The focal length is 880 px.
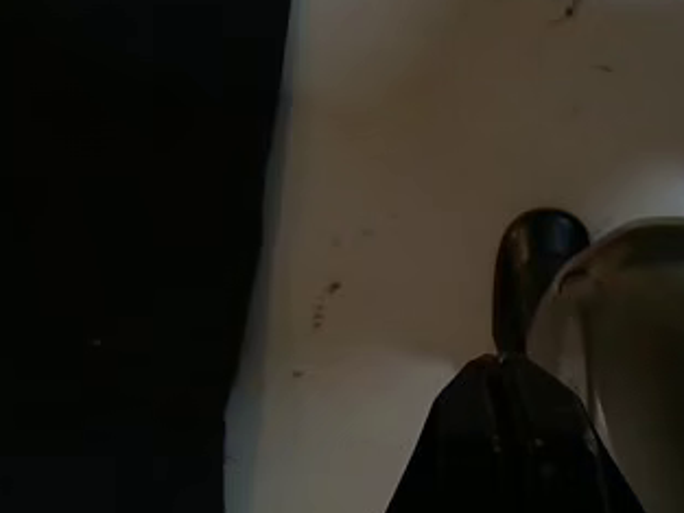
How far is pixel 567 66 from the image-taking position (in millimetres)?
558

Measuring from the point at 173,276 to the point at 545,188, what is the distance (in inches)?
9.84

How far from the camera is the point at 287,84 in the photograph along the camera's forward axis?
559 millimetres

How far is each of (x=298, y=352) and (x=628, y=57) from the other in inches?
11.51

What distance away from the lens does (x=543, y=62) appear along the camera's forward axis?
1.832 feet

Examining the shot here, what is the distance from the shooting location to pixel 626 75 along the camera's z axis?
558 millimetres

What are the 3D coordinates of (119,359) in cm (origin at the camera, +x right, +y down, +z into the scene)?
(-14.5, 6.8, 58.5)

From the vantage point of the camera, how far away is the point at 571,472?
0.08m

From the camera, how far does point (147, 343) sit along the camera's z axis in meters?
0.58

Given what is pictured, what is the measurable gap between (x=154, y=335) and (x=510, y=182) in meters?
0.26

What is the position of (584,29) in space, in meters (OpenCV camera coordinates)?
(0.157, -0.147, 0.554)

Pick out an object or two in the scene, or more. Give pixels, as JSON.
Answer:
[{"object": "pale floor", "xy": [455, 86]}]

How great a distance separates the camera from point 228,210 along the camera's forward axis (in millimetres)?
571

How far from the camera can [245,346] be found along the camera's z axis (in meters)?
0.59
